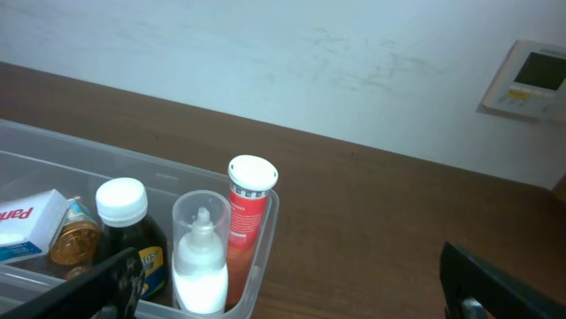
(1) how far is the black bottle in front of gripper along the direction its pointing
A) 3 in B) 2 in C) 7 in
Solution: A
(2) Should the end effector go left or right so it's aligned with the container at 49,159?
A) right B) left
Solution: B
(3) How far past the fingertips, in the pointing direction, is the container at 49,159?
A) 5 in B) 3 in C) 7 in
Solution: C
(4) Sideways distance, fingertips to the black bottle?
A) right: 4 in B) left: 4 in
Solution: B
